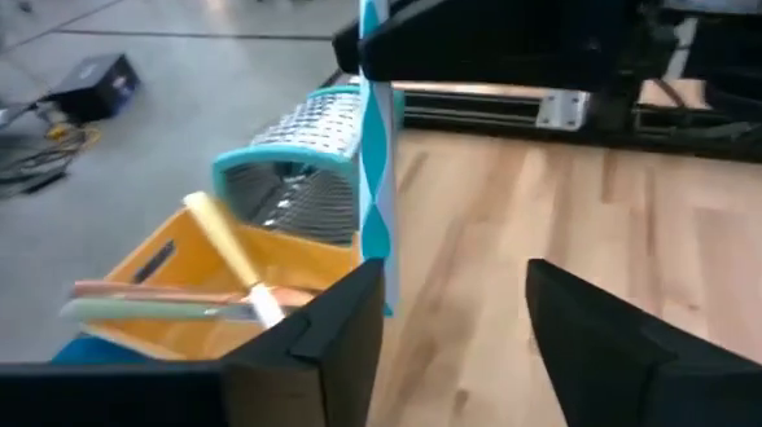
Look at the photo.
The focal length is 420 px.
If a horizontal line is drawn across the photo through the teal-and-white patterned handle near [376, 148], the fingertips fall below it.
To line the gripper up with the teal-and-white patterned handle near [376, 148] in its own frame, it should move 2.2 cm to the left and 2.9 cm up.
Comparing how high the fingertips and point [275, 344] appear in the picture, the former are higher.
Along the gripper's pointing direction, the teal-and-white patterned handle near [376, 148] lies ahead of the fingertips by 2.1 cm.
